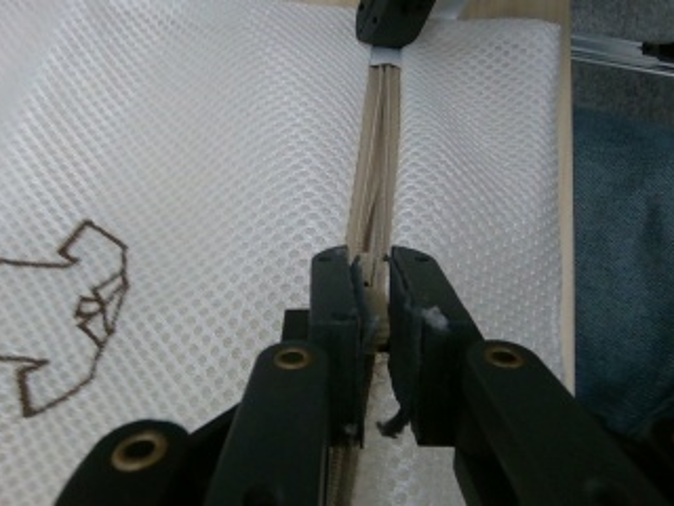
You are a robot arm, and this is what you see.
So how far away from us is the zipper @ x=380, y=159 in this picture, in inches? 6.8
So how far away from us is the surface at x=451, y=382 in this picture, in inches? 3.0
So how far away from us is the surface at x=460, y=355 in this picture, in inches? 2.9
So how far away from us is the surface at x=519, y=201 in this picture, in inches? 6.5
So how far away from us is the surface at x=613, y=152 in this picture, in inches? 9.5
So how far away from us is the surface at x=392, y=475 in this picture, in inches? 4.1
